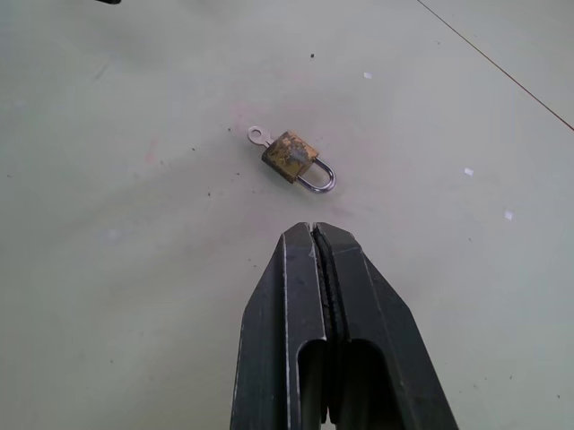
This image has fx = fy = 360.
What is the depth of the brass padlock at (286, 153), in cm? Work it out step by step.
Real span ≈ 5.8 cm
Opposite edges: (252, 127), (332, 188)
Span in the image = √((332 − 252)² + (188 − 127)²) = 101 px
Distance = focal length × real span / span in the image = 360 × 5.8 / 101 = 20.7 cm
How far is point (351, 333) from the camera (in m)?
0.059
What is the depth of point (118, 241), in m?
0.165
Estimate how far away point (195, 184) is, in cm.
18.6
